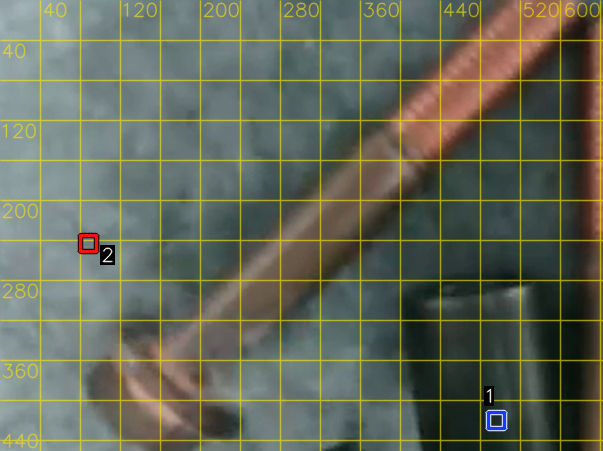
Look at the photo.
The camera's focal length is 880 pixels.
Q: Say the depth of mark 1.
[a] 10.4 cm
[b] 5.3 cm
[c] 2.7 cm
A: a
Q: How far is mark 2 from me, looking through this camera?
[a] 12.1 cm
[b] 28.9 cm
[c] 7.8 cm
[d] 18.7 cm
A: a
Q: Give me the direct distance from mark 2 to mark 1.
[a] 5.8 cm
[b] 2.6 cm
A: a
